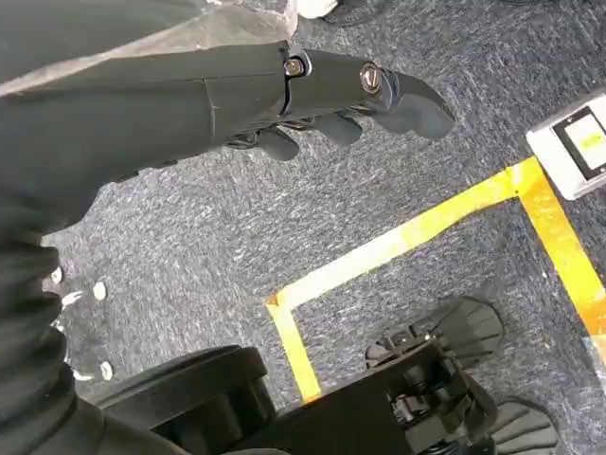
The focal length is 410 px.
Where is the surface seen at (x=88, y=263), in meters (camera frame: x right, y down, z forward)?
(-0.555, 0.095, 1.098)

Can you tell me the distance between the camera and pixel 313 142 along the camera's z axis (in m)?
0.764

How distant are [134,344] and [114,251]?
0.773 feet

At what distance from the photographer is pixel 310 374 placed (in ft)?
2.472

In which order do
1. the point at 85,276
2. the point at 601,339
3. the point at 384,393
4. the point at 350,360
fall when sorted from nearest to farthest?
1. the point at 384,393
2. the point at 601,339
3. the point at 350,360
4. the point at 85,276

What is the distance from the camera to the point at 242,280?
83.7 centimetres

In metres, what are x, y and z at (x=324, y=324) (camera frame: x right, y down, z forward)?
(0.040, 0.177, 0.737)

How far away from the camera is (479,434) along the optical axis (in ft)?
0.790

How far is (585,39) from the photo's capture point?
1.772ft

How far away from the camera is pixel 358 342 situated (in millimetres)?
702

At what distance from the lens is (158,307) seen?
962 millimetres

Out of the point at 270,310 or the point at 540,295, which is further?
the point at 270,310

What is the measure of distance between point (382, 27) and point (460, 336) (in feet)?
1.760

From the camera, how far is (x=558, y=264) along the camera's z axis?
1.793 feet

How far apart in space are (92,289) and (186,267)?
1.108 feet

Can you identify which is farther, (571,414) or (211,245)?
(211,245)

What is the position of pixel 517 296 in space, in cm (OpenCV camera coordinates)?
(31.7, 10.2, 57.2)

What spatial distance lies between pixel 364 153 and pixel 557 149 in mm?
302

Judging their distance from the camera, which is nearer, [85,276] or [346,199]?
[346,199]

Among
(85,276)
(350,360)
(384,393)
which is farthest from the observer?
(85,276)

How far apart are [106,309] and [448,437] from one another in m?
1.013

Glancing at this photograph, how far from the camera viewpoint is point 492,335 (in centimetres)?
58.4

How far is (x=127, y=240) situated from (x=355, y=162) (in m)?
0.621
